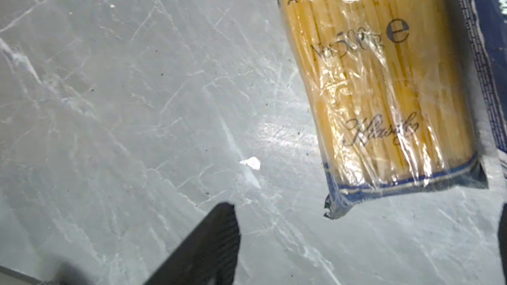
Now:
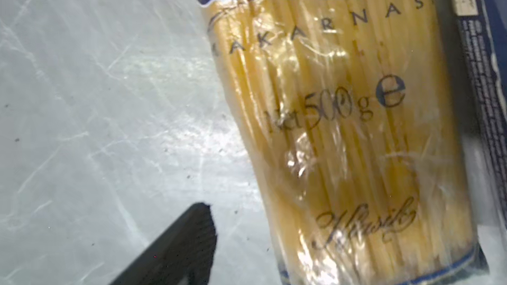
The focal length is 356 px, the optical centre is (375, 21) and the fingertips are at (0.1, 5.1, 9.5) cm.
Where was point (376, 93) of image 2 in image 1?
[386, 32]
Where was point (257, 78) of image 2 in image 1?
[305, 22]
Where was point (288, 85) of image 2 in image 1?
[325, 26]
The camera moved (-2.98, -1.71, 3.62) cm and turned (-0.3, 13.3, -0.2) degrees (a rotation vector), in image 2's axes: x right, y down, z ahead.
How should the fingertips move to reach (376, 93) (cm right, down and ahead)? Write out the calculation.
Same point in image 1: (386, 32)
Lens distortion: small
Without the rotation = (386, 32) rotated by (0.3, -13.3, 0.2) degrees = (302, 30)
Disparity in x = 302 - 376 = -74 px
Pixels from centre = 302 - 375 = -73 px
Depth = (focal length × move right - pixels from centre × move ahead) / disparity = (356 × (-2.98) - (-73) × 3.62) / (-74) = (-1060.88 - (-264.26)) / (-74) = -796.62 / (-74) = 10.8 cm
Right of the camera ≈ 0.0 cm
Down from the camera ≈ 2.0 cm
From the fingertips = (right, down, depth) - fingertips = (0.0, 2.0, 10.8) - (0.1, 5.1, 9.5) = (-0.1, -3.1, 1.3) cm
Would the fingertips close on that exact spot? no
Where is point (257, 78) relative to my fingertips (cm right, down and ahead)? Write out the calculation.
Same point in image 1: (305, 22)
Lens distortion: small
Without the rotation = (305, 22) rotated by (0.3, -13.3, 0.2) degrees = (213, 20)
Disparity in y = 20 - 78 = -58 px
Pixels from centre = 20 - 21 = -1 px
Depth = (focal length × move down - pixels from centre × move ahead) / disparity = (356 × (-1.71) - (-1) × 3.62) / (-58) = (-608.76 - (-3.62)) / (-58) = -605.14 / (-58) = 10.4 cm
Right of the camera = (x - centre x) × depth / focal length = (257 - 375) × 10.4 / 356 = -3.4 cm
Down from the camera = (y - centre y) × depth / focal length = (78 - 21) × 10.4 / 356 = 1.7 cm
From the fingertips = (right, down, depth) - fingertips = (-3.4, 1.7, 10.4) - (0.1, 5.1, 9.5) = (-3.5, -3.4, 0.9) cm
Would the fingertips close on that exact spot? no
